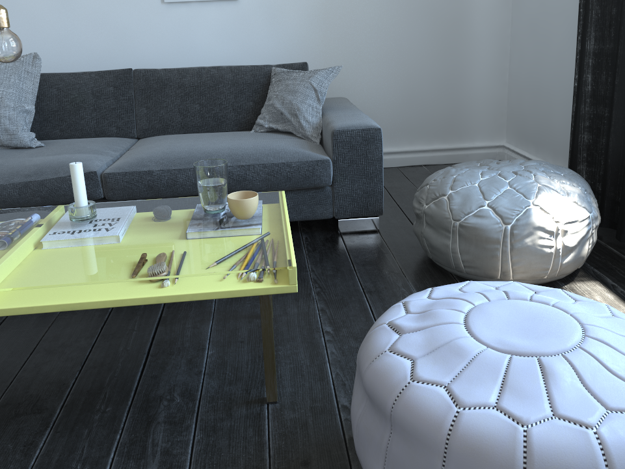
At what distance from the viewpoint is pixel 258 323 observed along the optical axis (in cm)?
188

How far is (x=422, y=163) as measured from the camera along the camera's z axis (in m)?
3.67

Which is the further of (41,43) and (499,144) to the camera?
(499,144)

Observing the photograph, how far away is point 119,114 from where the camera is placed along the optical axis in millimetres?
2997

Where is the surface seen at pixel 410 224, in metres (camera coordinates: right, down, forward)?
(0.45, -0.05, 2.67)

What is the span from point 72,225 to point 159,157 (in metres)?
8.44

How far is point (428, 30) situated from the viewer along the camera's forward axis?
3395mm

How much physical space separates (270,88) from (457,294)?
2021 millimetres

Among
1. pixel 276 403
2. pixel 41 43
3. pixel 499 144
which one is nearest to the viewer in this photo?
pixel 276 403

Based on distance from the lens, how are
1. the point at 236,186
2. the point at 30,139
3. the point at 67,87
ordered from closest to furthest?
1. the point at 236,186
2. the point at 30,139
3. the point at 67,87

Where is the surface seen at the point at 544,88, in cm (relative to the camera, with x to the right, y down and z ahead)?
(129, -81, 310)

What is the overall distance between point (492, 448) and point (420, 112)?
2956 mm

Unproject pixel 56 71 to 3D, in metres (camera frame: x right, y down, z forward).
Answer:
(-1.50, -0.95, 3.29)

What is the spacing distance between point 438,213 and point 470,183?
157 mm

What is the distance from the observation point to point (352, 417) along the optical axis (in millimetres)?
1137

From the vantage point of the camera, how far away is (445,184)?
2079 millimetres

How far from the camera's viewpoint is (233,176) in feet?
7.84

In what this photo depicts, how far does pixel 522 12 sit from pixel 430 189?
5.89 feet

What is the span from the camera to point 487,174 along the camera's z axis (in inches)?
80.8

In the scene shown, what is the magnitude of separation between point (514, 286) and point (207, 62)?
260 cm

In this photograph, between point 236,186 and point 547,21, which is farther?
point 547,21

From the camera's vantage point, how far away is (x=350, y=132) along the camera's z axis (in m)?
2.41
